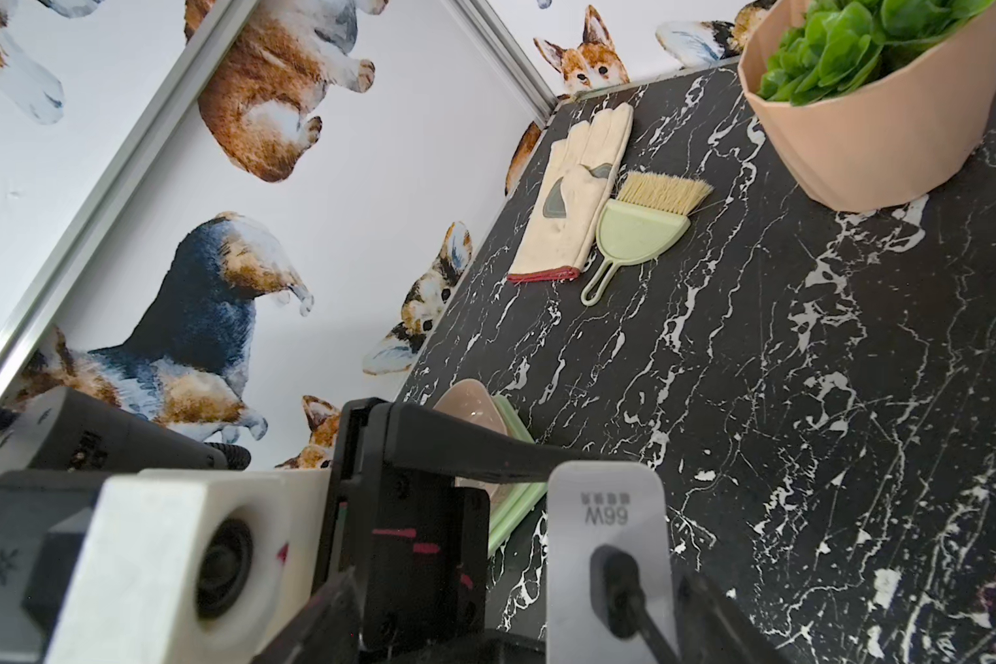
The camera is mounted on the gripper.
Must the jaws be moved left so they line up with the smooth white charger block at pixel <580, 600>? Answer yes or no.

no

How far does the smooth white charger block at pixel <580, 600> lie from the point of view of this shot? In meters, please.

approximately 0.10 metres

